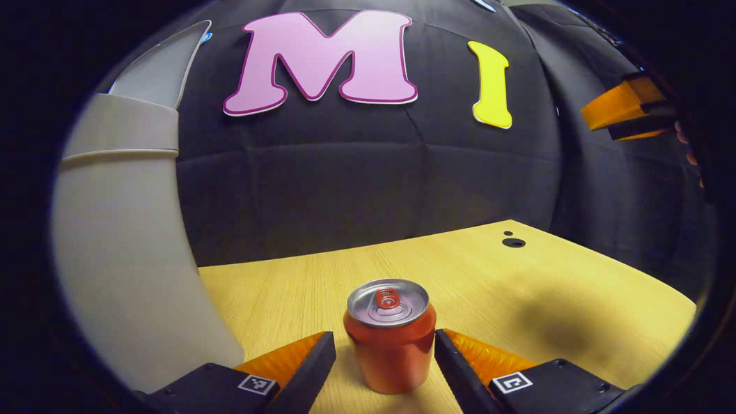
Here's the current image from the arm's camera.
**Question:** What distance is the orange-red can from the camera at? Reply in plain English.
**Answer:** About 108 mm.

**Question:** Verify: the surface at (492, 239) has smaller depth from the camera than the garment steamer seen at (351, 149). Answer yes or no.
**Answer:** No garment steamer in view, so I can't say.

**Question:** What's the length of the vector from the light yellow wood-grain table seen at (496, 287) to the surface at (289, 279)? Reply in plain English.
**Answer:** ~367 mm

**Question:** In this picture, how far from the camera is the surface at (327, 180)? Reply in plain English.
**Answer:** Close to 419 mm.

